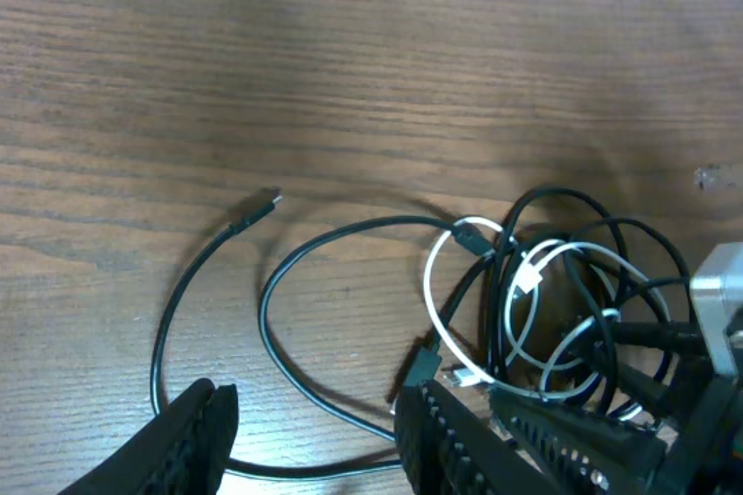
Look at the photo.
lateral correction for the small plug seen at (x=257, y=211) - left
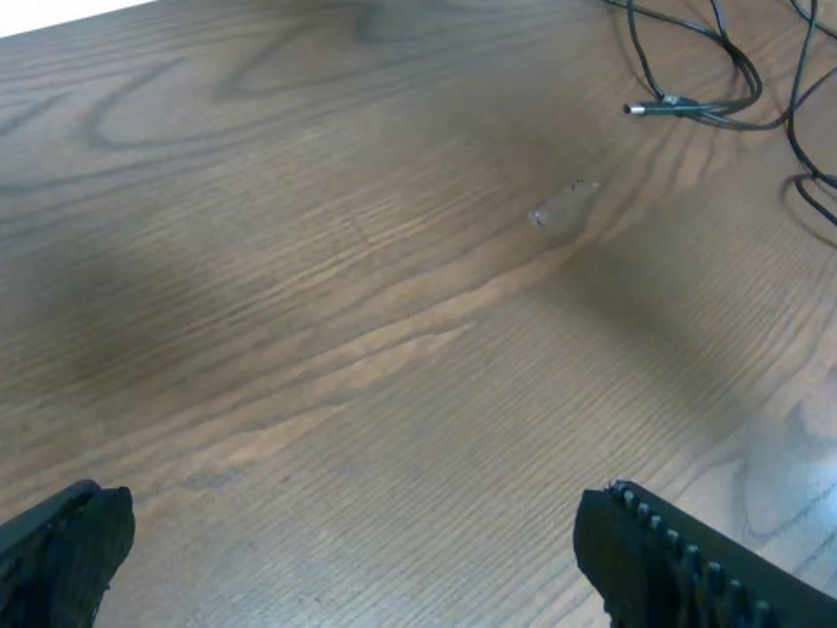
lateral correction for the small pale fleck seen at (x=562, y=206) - right
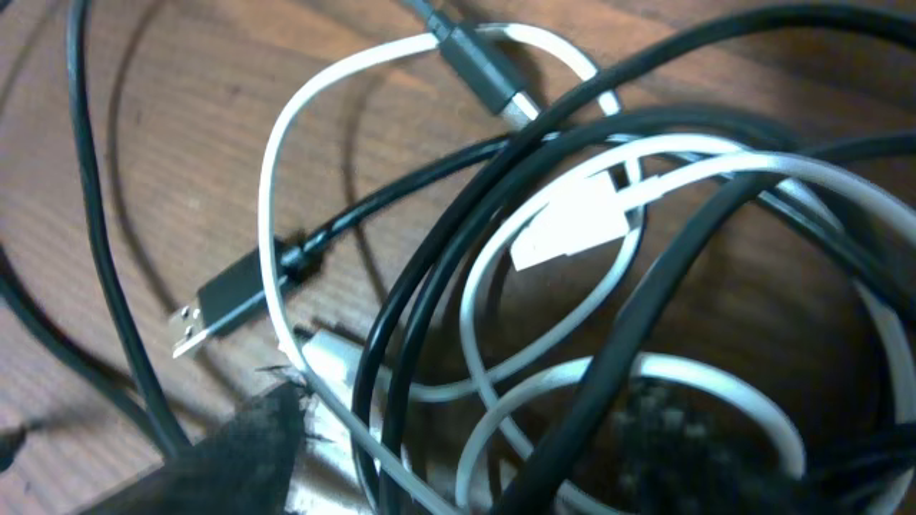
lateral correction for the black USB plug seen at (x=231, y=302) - left
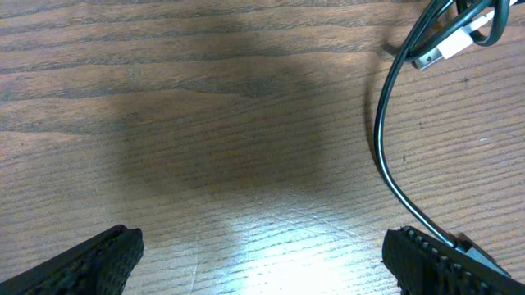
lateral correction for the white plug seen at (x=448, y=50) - right
